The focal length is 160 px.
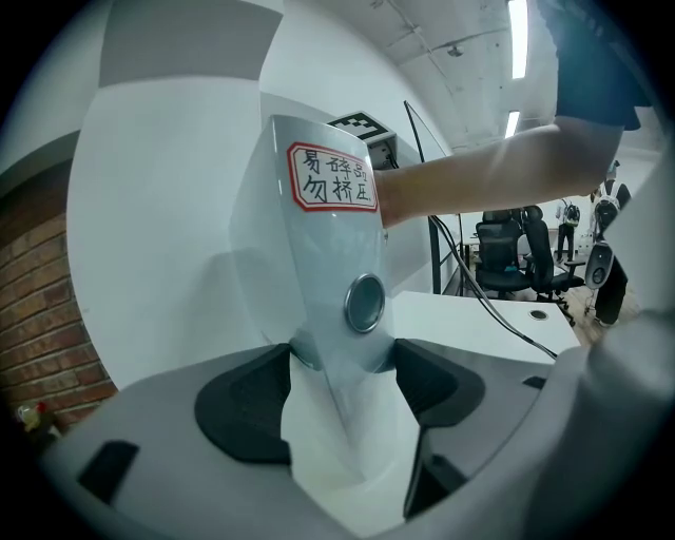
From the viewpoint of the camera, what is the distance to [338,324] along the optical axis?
6.2 cm

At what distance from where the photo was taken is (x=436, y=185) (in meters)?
0.123

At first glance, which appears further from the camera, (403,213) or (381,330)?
(403,213)

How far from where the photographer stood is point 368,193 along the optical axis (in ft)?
0.230

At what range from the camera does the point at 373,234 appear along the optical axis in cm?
7.2

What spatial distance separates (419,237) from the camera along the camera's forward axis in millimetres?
1291

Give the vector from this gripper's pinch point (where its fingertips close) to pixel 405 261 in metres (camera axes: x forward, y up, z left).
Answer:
(0.996, 0.093, -0.468)

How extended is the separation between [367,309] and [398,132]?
1.195 metres

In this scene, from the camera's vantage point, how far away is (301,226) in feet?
0.180

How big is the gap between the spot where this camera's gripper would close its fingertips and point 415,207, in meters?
0.134

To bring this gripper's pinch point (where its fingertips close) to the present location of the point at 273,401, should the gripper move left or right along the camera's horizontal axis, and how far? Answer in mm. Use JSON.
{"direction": "left", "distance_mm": 40}

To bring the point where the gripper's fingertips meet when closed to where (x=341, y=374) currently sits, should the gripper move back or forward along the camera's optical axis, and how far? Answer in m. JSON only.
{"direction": "back", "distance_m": 0.046}

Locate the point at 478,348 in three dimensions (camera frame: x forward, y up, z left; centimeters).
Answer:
(28.8, -20.0, -33.6)

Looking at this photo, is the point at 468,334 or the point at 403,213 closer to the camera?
the point at 403,213

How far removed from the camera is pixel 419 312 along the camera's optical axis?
49.2 centimetres

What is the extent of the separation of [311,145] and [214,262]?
27.7cm

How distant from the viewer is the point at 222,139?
8.66 inches

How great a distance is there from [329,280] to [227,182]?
31.9cm

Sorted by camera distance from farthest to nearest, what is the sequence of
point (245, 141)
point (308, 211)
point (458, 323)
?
point (458, 323), point (245, 141), point (308, 211)

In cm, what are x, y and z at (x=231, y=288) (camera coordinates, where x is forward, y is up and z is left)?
(25.4, -4.0, 19.6)

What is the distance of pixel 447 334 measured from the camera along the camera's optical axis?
1.201 ft

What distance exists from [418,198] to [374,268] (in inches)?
4.29

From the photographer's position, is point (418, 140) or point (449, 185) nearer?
point (449, 185)

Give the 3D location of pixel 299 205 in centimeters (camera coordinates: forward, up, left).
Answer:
(5.4, 2.2, 1.5)

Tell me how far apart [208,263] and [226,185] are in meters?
0.148

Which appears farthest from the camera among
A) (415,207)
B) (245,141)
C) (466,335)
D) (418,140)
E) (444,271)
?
(444,271)

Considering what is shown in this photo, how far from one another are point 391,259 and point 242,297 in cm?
87.3
